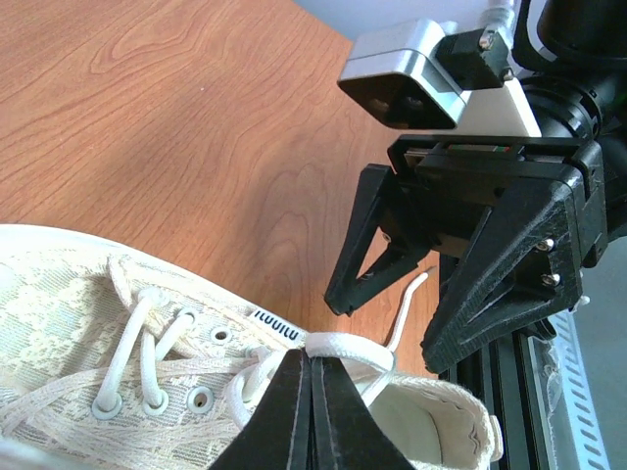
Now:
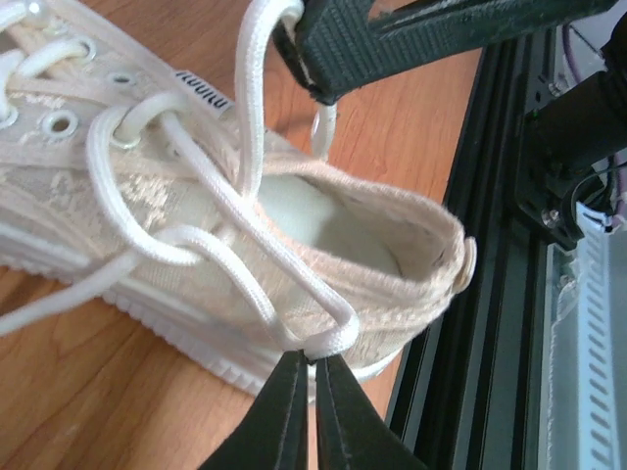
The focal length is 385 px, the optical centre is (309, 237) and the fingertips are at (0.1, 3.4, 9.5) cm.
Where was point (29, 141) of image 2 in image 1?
[184, 421]
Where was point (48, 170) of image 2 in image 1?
[202, 442]
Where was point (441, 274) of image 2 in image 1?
[483, 457]
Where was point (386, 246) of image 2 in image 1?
[428, 412]
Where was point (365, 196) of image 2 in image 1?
[410, 385]
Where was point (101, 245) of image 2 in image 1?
out of view
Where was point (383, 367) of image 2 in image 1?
out of view
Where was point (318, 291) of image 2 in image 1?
out of view
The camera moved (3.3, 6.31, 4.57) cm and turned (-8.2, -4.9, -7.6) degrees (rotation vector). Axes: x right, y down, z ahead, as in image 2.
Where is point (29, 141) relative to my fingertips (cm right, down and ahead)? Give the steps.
Same point in image 1: (184, 421)
Lens distortion: small
With the camera's turn undone = (184, 421) rotated by (8.2, 4.9, 7.6) degrees = (207, 339)
Shift in y = 339 - 141 = 198 px
Pixels from centre = 339 - 237 = 102 px
Depth = (focal length * move down - pixels from centre * move ahead) / shift = (385 * 6.31 - 102 * 4.57) / 198 = (2429.35 - 466.14) / 198 = 1963.21 / 198 = 9.9 cm
Right of the camera = (x - centre x) * depth / focal length = (29 - 309) * 9.9 / 385 = -7.2 cm
Down from the camera = (y - centre y) * depth / focal length = (141 - 237) * 9.9 / 385 = -2.5 cm
From the fingertips = (right, down, depth) - fingertips = (-7.2, -2.5, 9.9) - (0.1, 3.4, 9.5) = (-7.3, -5.9, 0.4) cm
Is that point where the fingertips would close? no
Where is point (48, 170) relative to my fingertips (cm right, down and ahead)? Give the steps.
Same point in image 1: (202, 442)
Lens distortion: small
With the camera's turn undone = (202, 442) rotated by (8.2, 4.9, 7.6) degrees = (221, 360)
Shift in y = 360 - 170 = 190 px
Pixels from centre = 360 - 237 = 123 px
Depth = (focal length * move down - pixels from centre * move ahead) / shift = (385 * 6.31 - 123 * 4.57) / 190 = (2429.35 - 562.11) / 190 = 1867.24 / 190 = 9.8 cm
Right of the camera = (x - centre x) * depth / focal length = (48 - 309) * 9.8 / 385 = -6.6 cm
Down from the camera = (y - centre y) * depth / focal length = (170 - 237) * 9.8 / 385 = -1.7 cm
From the fingertips = (right, down, depth) - fingertips = (-6.6, -1.7, 9.8) - (0.1, 3.4, 9.5) = (-6.7, -5.1, 0.3) cm
Is that point where the fingertips would close? no
